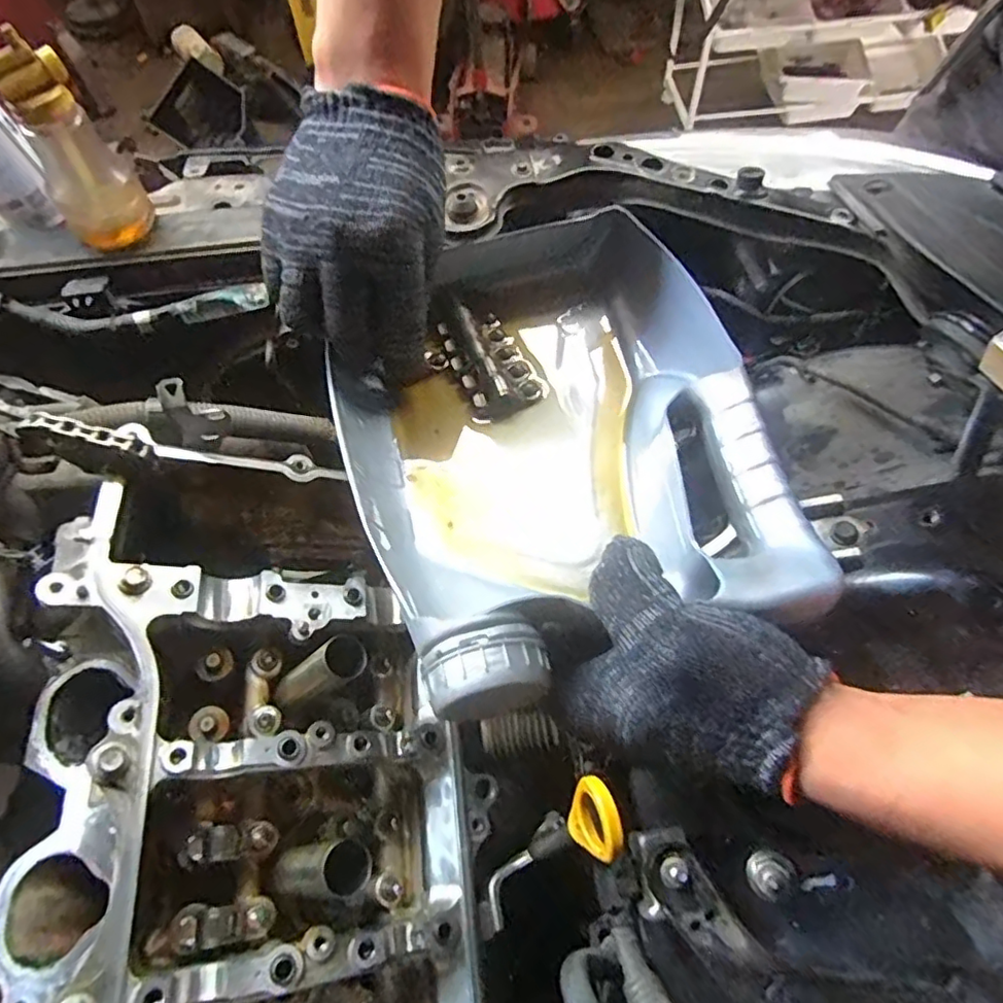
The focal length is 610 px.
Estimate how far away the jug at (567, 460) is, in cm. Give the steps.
Edge pixels: (464, 246), (595, 639)
Real size ≈ 23.7 cm
Size in pixels = √((595 − 464)² + (639 − 246)²) = 414 px
Distance from the camera = focal length × real size / size in pixels = 610 × 23.7 / 414 = 34.9 cm
